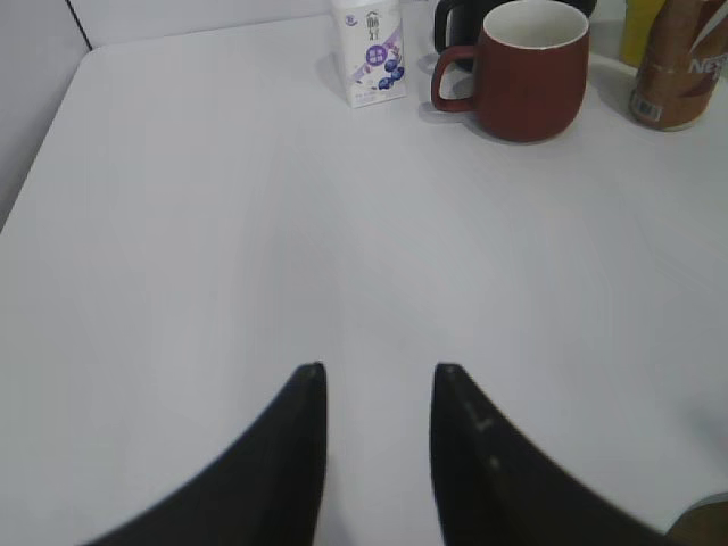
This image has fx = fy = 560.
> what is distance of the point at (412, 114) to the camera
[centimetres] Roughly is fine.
The z-distance from the camera to the point at (412, 114) is 50 cm.
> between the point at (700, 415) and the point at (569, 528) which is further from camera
From the camera's viewpoint, the farther of the point at (700, 415) and the point at (569, 528) is the point at (700, 415).
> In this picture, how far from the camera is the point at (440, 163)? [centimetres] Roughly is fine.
Looking through the camera, the point at (440, 163) is about 45 cm away.
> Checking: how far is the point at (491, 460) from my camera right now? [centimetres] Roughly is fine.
From the look of it, the point at (491, 460) is 8 cm from the camera.
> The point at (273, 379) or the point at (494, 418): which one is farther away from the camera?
From the camera's viewpoint, the farther of the point at (273, 379) and the point at (494, 418) is the point at (273, 379).
